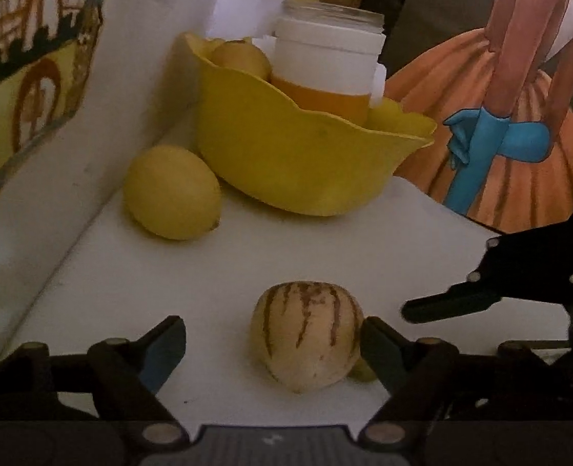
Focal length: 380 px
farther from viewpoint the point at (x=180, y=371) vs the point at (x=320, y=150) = point at (x=320, y=150)
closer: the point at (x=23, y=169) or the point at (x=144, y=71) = point at (x=23, y=169)
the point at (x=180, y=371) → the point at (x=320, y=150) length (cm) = 15.2
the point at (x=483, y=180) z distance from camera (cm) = 68.1
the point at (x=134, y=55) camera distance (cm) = 17.4
